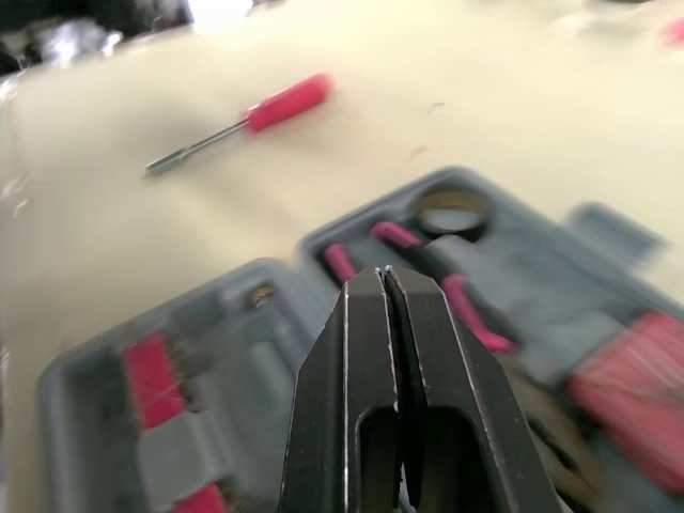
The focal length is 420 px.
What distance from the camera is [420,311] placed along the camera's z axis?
7.2 centimetres

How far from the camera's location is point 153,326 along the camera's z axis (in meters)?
0.192

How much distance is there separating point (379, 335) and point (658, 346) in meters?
0.154

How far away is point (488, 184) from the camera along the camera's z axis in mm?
239

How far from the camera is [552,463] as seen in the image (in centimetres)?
13.7

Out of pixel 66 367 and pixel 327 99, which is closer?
pixel 66 367

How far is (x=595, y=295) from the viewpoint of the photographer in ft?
0.612

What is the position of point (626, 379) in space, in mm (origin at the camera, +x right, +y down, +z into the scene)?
(108, 47, 155)

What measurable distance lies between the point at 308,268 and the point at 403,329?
140 millimetres

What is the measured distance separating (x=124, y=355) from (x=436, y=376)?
0.552ft

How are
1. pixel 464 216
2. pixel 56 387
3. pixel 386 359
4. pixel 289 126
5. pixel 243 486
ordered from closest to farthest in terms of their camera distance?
pixel 386 359 < pixel 243 486 < pixel 56 387 < pixel 464 216 < pixel 289 126

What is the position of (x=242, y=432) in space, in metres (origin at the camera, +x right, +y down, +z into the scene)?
(-0.039, 0.070, 0.164)

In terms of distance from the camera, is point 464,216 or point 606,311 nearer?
point 606,311

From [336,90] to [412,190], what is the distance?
18.6 cm

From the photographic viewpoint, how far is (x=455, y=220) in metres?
0.226

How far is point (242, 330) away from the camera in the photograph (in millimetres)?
195

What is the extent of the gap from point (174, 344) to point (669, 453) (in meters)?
0.196

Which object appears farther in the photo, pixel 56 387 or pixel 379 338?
pixel 56 387

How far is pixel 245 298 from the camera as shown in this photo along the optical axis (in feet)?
0.651

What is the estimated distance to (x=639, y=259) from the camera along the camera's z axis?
19.2cm

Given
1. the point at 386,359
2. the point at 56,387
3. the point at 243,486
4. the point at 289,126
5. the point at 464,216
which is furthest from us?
the point at 289,126

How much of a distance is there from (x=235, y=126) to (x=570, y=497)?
328 millimetres

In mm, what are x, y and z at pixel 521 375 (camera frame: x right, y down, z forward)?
(69, 46, 159)
